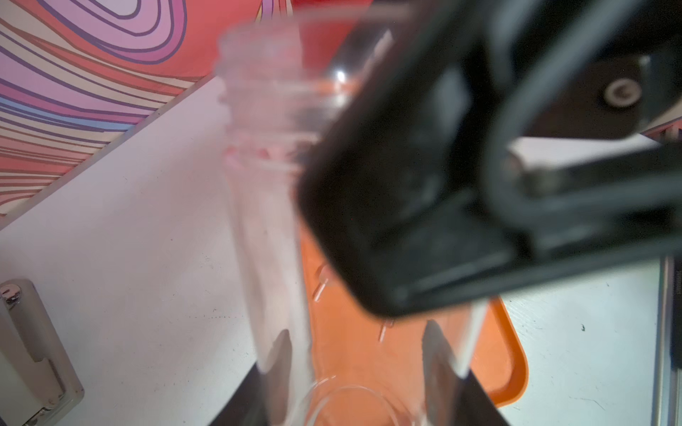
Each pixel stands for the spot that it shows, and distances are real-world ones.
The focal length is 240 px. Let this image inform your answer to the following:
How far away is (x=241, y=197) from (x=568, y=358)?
0.418m

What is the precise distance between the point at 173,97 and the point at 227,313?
14.31 inches

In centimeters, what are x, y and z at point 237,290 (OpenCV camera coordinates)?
(-11.8, 8.7, 27.0)

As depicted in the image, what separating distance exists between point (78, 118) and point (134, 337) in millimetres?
291

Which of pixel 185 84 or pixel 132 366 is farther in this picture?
pixel 185 84

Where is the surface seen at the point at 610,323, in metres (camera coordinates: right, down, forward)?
(0.315, 0.126, 0.279)

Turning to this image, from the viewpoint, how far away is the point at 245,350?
24.6 cm

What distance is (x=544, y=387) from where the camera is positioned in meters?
0.248

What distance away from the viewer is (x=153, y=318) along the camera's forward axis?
254mm

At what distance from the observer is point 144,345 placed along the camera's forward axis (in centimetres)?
24.3

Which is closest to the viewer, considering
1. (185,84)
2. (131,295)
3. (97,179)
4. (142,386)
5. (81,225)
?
(142,386)

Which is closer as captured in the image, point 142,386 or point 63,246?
point 142,386

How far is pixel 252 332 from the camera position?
0.253m

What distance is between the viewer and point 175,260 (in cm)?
28.0

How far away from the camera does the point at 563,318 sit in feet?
0.912

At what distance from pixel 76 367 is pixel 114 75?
342mm

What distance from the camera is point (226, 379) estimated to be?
9.24 inches
